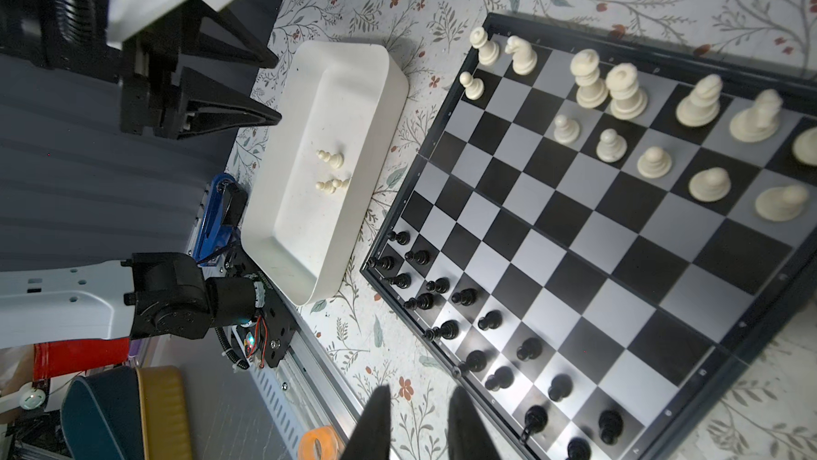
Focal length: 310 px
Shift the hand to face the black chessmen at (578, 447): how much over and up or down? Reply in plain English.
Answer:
9.5 centimetres to the right and 10.5 centimetres down to line up with the black chessmen at (578, 447).
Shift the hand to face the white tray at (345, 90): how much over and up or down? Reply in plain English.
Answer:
9.0 centimetres to the left and 5.6 centimetres up to line up with the white tray.
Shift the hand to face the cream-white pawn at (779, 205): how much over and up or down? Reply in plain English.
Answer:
17.0 centimetres to the right and 3.1 centimetres up to line up with the cream-white pawn at (779, 205).
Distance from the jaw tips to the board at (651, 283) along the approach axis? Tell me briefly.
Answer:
8.1 centimetres forward.
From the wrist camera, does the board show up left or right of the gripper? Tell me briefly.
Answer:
Easy: right.
